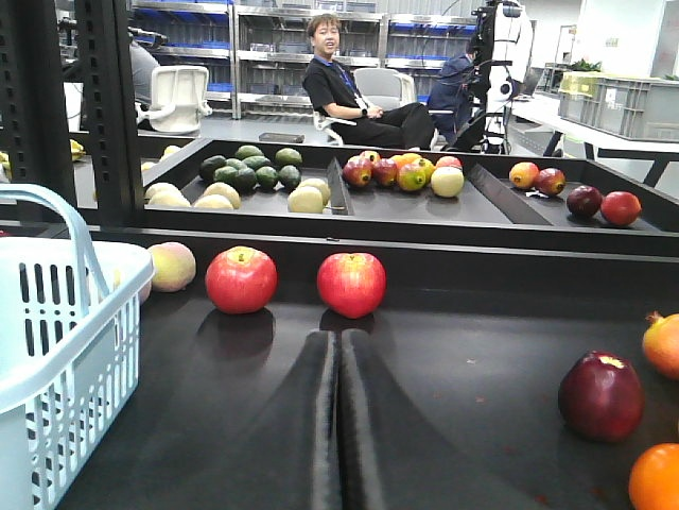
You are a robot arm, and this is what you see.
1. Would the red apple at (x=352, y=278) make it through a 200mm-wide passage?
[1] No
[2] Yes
[2] Yes
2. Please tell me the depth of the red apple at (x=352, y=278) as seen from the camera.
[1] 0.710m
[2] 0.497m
[1] 0.710m
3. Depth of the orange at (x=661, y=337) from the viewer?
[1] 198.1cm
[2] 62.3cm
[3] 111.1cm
[2] 62.3cm
